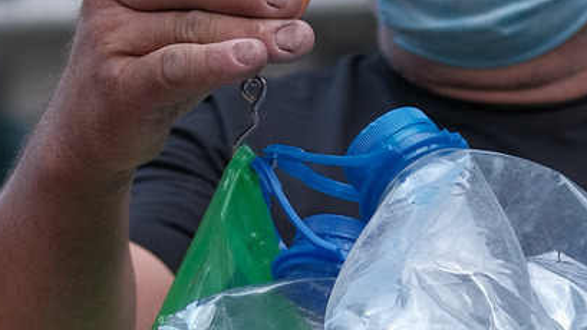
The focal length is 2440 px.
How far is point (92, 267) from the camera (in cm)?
98.0
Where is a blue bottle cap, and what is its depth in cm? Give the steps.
Location: (393, 151)
Edge pixels: (352, 184), (431, 121)
Apparent size = √((431 - 352)² + (184 - 121)²) = 101 px
Real size ≈ 3.9 cm
Distance from the camera = focal length × real size / apparent size = 2440 × 3.9 / 101 = 94.2 cm
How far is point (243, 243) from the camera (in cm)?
98.3
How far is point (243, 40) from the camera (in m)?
0.88
